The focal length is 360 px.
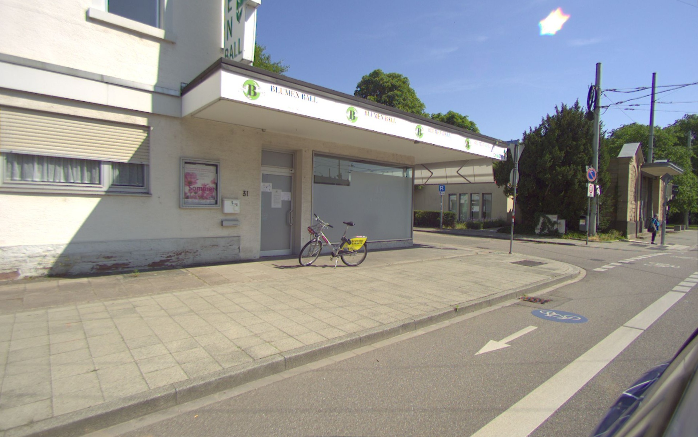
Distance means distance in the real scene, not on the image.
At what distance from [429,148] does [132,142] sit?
783cm

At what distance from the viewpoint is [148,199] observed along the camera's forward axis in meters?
7.13

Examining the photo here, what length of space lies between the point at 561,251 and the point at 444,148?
248 inches

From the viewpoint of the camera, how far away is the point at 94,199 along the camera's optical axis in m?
6.60

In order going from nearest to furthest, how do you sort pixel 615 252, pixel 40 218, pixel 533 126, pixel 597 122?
pixel 40 218, pixel 615 252, pixel 597 122, pixel 533 126

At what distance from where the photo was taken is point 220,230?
816cm

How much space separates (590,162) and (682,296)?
14.0 meters

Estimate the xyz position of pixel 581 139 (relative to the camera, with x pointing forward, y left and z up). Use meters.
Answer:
(18.64, -12.27, 3.72)

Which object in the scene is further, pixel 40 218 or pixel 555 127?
pixel 555 127

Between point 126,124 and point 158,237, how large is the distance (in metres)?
2.18

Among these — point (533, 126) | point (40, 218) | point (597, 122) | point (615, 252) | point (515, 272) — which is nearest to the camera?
point (40, 218)

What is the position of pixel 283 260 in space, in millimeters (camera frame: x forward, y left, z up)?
(7870, 1333, -967)

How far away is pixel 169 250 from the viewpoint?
7440 mm

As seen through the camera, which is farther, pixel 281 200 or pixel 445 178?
pixel 445 178

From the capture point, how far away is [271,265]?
7.96m

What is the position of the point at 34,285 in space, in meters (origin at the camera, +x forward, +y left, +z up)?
(5.68, 4.87, -1.08)

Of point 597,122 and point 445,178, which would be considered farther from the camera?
point 597,122

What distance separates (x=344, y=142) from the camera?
10.4m

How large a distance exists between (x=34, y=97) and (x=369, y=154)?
781 cm

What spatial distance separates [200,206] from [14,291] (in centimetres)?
327

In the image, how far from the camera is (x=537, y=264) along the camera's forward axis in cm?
994

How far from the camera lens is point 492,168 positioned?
22.7 metres

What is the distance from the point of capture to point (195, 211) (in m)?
7.75
